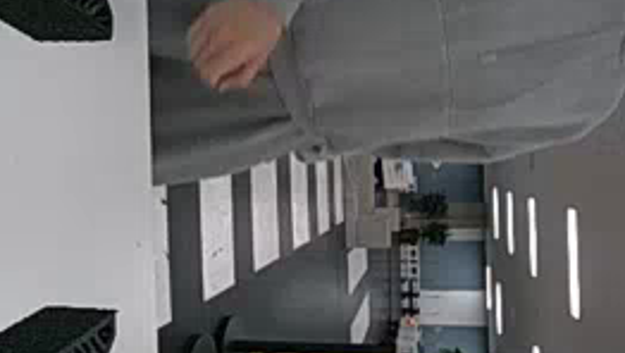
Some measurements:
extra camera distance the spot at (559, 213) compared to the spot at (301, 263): 7.2 feet
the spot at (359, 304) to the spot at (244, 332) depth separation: 14.7 feet
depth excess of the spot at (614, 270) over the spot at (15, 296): 14.1 feet
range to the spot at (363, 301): 26.4 feet
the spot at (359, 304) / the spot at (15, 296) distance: 24.1 feet
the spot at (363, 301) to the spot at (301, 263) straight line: 13.1 feet
